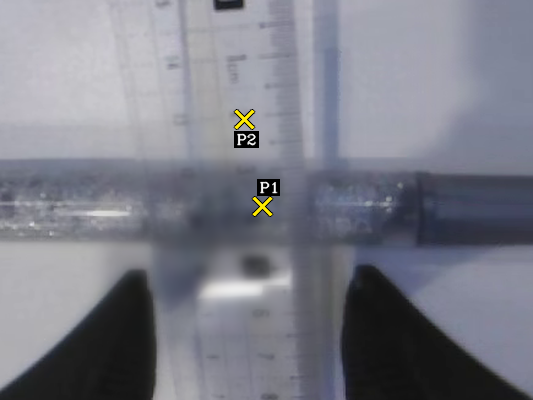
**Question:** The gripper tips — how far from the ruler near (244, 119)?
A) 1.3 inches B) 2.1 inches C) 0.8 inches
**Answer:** A

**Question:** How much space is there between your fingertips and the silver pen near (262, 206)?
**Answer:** 0.7 inches

